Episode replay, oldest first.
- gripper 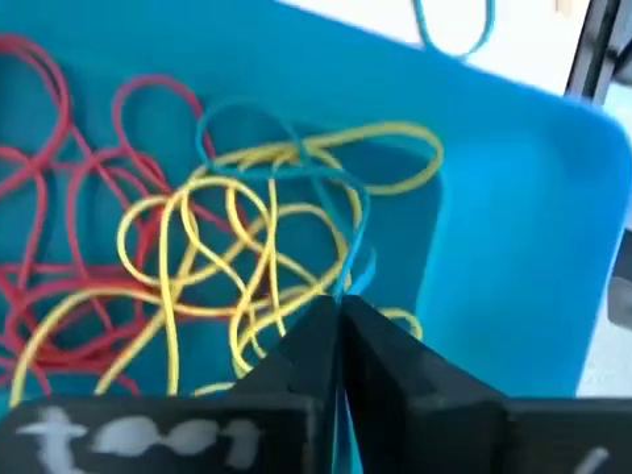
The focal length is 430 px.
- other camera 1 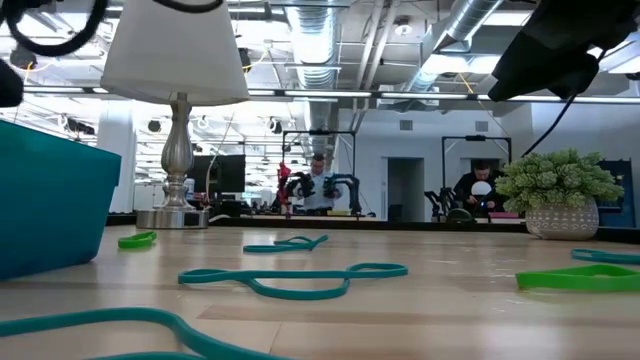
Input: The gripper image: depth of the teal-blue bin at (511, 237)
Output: About 5.5in.
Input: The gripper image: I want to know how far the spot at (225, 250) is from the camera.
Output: The camera is 5.7in from the spot at (225, 250).
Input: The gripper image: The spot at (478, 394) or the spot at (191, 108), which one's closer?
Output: The spot at (478, 394) sits closer.
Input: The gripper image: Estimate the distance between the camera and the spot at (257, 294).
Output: The spot at (257, 294) sits about 5.8in away.
